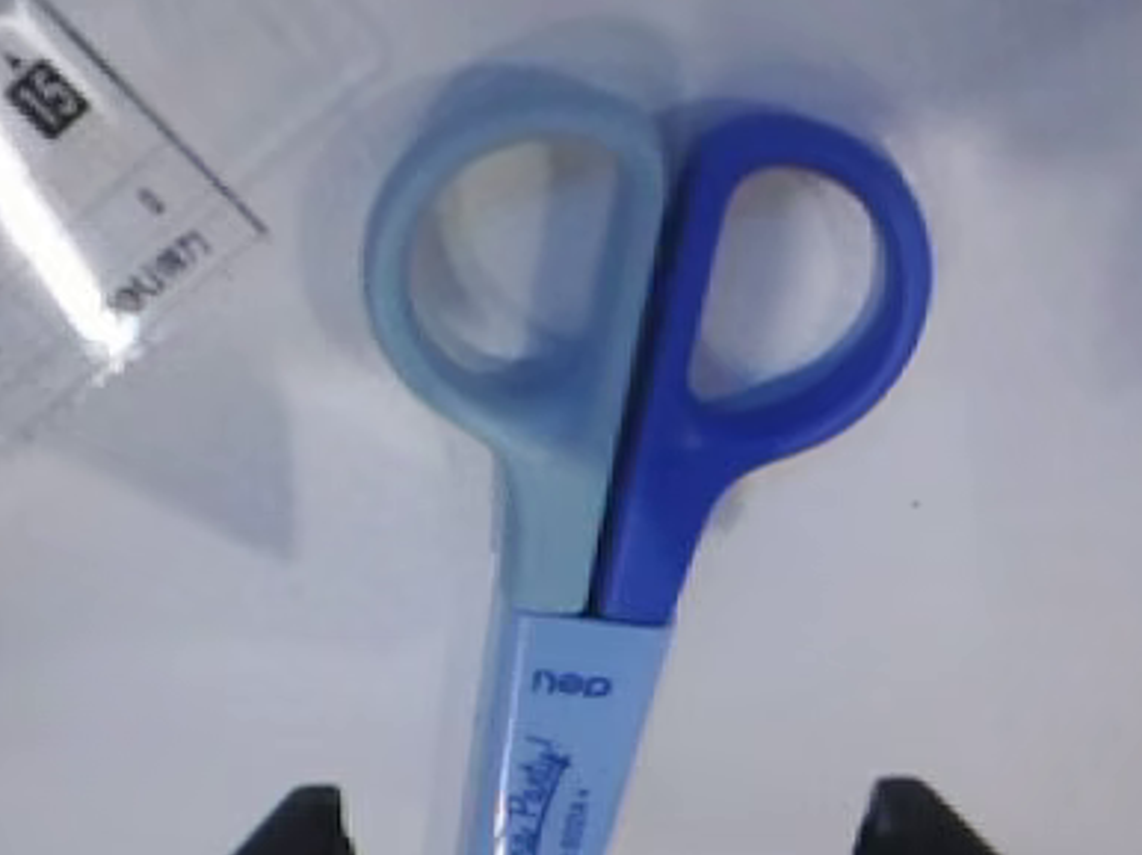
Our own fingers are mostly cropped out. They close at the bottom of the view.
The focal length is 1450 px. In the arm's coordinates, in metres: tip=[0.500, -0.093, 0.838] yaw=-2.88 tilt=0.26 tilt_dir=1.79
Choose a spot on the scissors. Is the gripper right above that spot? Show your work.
Scissors: pixel (616, 460)
Spot straight below the gripper: (594, 548)
Offset right in the image ≈ 0.002 m
Offset up in the image ≈ 0.009 m
Image right, in the arm's axes = (cos(yaw), sin(yaw)) = (cos(-2.88), sin(-2.88)) = (-0.966, -0.259)
Image up, in the arm's axes = (-sin(yaw), cos(yaw)) = (0.259, -0.966)
Move = offset right · image right + offset up · image up = 0.002 · (-0.966, -0.259) + 0.009 · (0.259, -0.966) = (0.000, -0.009) m
Target = tip + move = (0.500, -0.093) + (0.000, -0.009) = (0.500, -0.102) m
Length of the move = √(0.000² + (-0.009)²) = 0.009 m
Lined up (within 0.02 m)? 0.009 < 0.02, so yes
